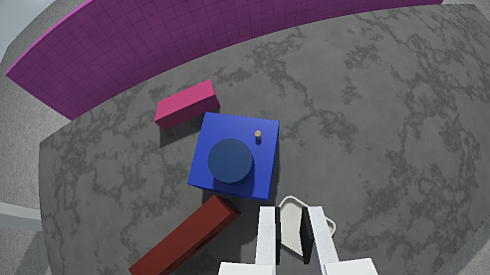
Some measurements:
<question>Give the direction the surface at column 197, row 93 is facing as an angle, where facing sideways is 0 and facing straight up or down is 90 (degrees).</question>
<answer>about 58 degrees</answer>
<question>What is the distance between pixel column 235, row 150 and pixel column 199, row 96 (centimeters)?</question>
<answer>about 15cm</answer>
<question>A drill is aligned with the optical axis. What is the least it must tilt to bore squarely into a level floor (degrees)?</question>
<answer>about 21 degrees</answer>
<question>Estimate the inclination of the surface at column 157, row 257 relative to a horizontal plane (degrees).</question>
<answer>about 0 degrees</answer>
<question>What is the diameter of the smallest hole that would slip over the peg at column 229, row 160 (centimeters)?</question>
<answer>about 5cm</answer>
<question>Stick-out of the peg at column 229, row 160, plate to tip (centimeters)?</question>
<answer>about 3cm</answer>
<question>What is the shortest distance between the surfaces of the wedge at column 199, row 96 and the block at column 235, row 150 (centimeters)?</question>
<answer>about 4cm</answer>
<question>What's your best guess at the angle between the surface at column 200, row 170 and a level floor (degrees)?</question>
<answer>about 0 degrees</answer>
